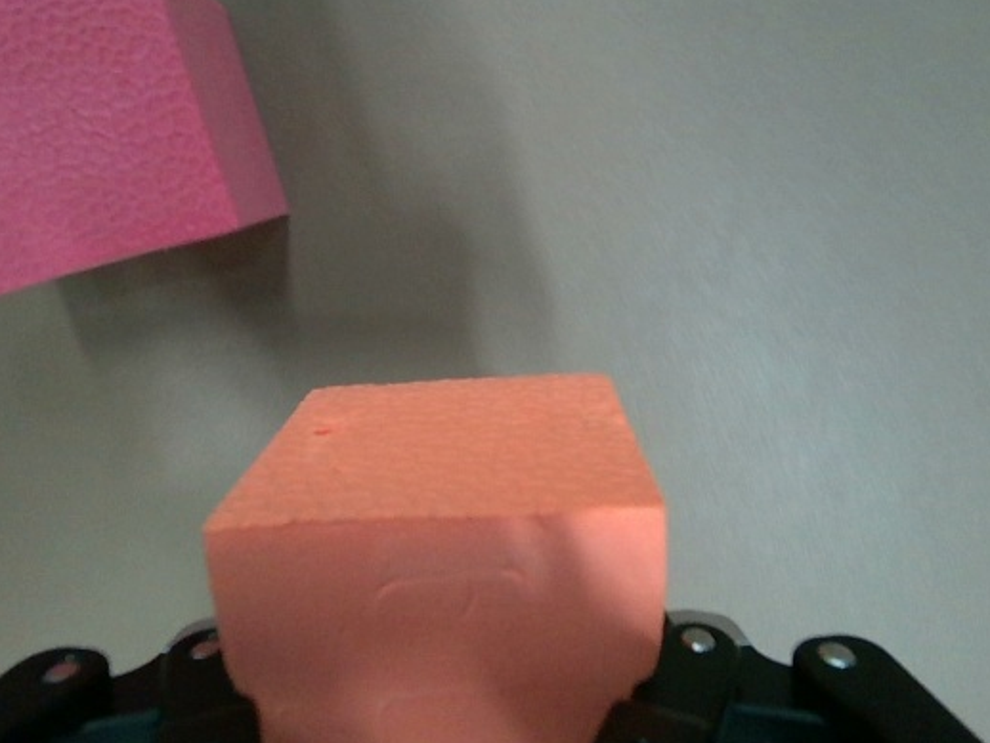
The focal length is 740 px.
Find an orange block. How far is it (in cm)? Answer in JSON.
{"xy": [438, 552], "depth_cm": 9.3}
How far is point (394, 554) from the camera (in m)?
0.092
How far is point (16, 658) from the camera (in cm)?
24.5
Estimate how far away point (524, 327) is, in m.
0.219
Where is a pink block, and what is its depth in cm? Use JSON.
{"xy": [81, 123], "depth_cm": 14.7}
